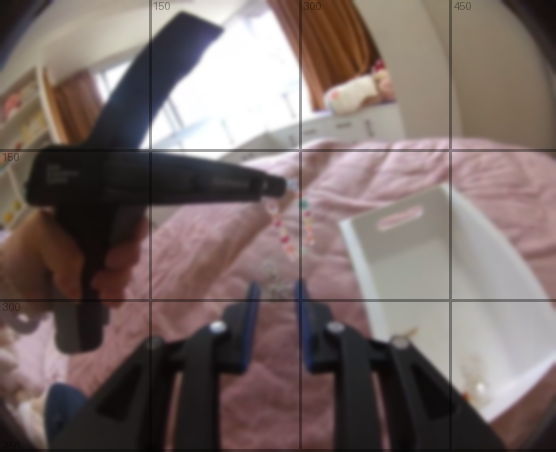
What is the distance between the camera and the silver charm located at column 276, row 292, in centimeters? 12.5
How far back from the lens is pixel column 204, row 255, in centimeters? 48.3
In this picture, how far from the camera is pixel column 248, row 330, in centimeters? 8.2
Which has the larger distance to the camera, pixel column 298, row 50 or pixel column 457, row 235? pixel column 298, row 50
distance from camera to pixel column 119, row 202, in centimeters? 6.5
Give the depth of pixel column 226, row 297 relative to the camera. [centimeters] 37.6
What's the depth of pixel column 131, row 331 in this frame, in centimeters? 36.7
